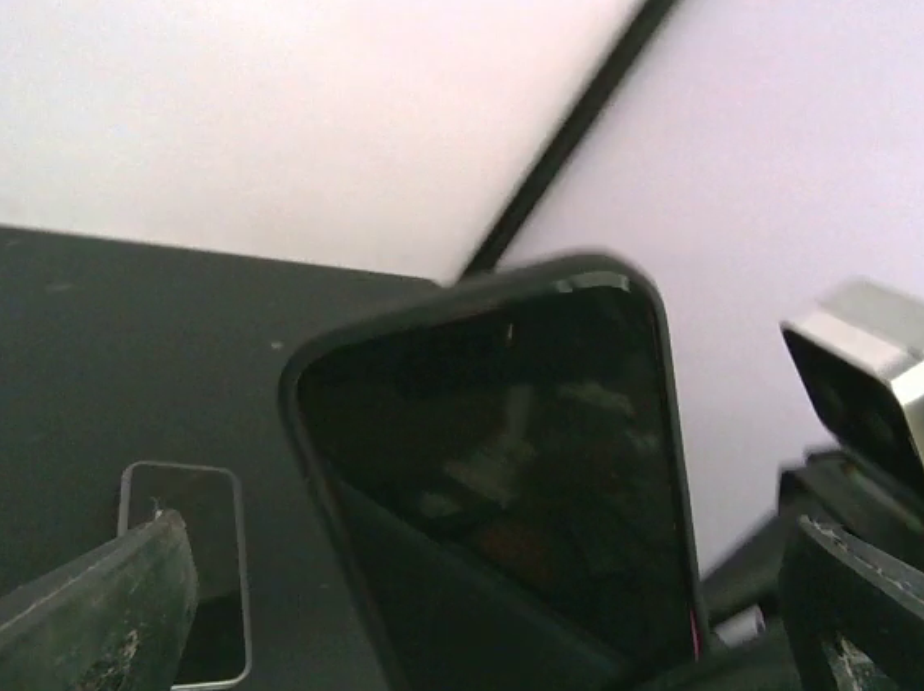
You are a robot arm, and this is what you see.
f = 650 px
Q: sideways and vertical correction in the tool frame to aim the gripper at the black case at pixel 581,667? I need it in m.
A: To center the black case at pixel 581,667 on the tool axis, the gripper moves 0.023 m right and 0.068 m down.
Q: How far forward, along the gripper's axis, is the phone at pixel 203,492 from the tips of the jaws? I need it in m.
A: Measured along the approach axis, the fingertips are short of the phone at pixel 203,492 by 0.274 m.
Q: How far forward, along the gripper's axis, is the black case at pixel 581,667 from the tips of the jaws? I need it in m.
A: Measured along the approach axis, the fingertips are short of the black case at pixel 581,667 by 0.034 m.
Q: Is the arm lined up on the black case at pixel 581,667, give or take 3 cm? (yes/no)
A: no
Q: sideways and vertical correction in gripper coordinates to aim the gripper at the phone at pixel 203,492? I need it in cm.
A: The alignment correction needed for the phone at pixel 203,492 in the gripper frame is 19.5 cm left and 21.2 cm down.
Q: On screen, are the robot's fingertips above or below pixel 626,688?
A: In the photo, the robot's fingertips are above pixel 626,688.
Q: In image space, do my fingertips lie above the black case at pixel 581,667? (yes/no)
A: Yes.
